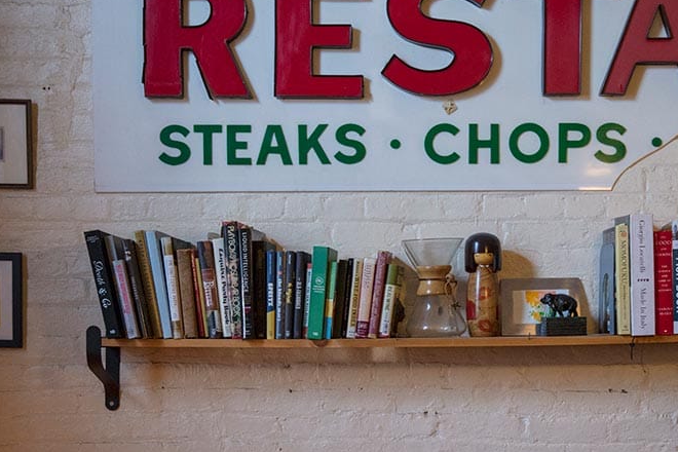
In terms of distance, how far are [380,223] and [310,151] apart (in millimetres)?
274

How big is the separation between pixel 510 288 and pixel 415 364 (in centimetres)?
34

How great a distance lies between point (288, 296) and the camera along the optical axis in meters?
2.38

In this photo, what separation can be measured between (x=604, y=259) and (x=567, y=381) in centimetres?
36

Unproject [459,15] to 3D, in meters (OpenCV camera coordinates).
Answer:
(0.33, -0.57, 2.51)

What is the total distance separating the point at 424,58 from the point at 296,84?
357mm

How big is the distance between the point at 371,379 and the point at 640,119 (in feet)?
3.36

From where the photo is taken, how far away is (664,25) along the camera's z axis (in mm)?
2455

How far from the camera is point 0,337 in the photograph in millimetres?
2628

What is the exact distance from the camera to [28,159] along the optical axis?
263cm

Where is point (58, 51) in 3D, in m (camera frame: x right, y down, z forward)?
(-0.77, -0.48, 2.63)

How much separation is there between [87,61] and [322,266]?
89 cm

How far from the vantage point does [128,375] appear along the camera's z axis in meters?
2.60

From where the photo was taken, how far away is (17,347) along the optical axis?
262 cm

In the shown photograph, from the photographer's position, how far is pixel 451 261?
245 cm

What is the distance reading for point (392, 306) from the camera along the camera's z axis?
2352 millimetres

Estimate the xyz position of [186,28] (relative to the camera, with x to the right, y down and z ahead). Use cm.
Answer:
(-41, -54, 259)

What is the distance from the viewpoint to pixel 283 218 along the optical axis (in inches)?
101
